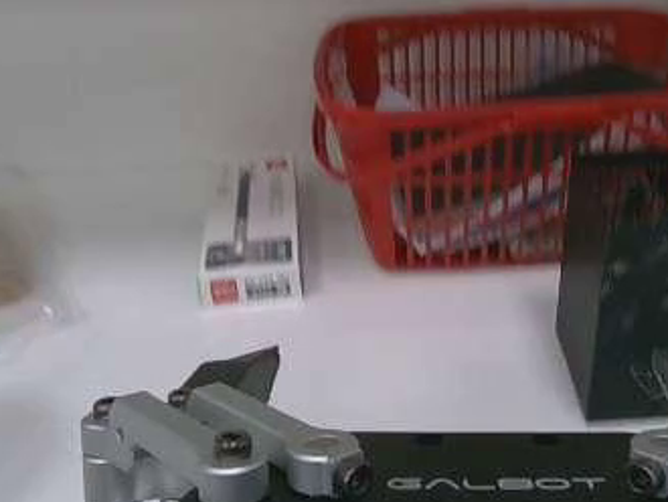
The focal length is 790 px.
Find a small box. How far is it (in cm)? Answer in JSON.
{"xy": [252, 231], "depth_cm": 48.2}
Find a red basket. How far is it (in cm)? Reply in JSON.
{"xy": [521, 128], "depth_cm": 41.7}
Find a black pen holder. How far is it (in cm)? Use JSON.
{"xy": [660, 298], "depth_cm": 33.7}
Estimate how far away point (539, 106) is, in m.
0.41
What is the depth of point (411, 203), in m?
0.45
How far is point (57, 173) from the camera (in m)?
0.60
